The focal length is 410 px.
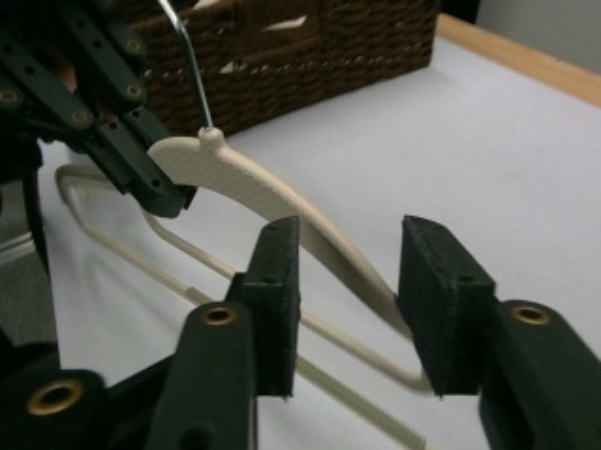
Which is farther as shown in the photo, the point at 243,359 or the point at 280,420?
the point at 280,420

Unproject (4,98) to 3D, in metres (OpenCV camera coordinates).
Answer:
(-0.108, -0.047, 0.153)

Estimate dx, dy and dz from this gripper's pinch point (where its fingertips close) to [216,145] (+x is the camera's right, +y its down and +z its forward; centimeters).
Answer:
(-4.2, -3.6, 3.1)

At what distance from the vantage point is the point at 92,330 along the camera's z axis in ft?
0.901

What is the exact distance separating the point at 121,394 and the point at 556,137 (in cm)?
40.6

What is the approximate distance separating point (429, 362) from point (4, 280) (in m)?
1.563

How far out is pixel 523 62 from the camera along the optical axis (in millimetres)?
489

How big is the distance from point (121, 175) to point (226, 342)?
0.399 feet

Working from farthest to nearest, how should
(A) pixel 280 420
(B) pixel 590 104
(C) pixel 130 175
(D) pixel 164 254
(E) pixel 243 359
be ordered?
(B) pixel 590 104 → (D) pixel 164 254 → (A) pixel 280 420 → (C) pixel 130 175 → (E) pixel 243 359

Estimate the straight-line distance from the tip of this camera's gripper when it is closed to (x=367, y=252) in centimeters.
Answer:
18.5

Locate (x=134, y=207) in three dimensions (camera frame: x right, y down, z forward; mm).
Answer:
(-144, -15, 358)

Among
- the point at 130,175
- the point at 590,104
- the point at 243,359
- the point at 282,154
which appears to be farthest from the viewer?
the point at 590,104

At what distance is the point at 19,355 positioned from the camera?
0.482 metres

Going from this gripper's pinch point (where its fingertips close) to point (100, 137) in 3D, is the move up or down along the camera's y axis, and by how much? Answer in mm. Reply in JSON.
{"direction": "up", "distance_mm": 43}

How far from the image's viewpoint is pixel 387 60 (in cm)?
44.3

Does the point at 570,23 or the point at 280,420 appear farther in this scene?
the point at 570,23

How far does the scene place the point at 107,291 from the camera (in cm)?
29.6

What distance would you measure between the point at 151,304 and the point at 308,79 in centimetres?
26.6

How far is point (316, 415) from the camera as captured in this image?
0.721 feet

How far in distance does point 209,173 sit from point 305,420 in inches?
5.76

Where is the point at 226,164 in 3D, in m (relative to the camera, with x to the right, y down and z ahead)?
(-0.026, -0.021, 0.143)

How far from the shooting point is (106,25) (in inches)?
6.98

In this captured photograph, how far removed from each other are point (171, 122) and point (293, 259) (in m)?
0.325

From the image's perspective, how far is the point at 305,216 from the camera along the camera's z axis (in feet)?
0.453

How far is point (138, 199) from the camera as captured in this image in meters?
0.169

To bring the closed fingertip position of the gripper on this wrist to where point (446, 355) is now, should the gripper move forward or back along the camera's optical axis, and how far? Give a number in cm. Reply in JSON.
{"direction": "back", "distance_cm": 3.5}
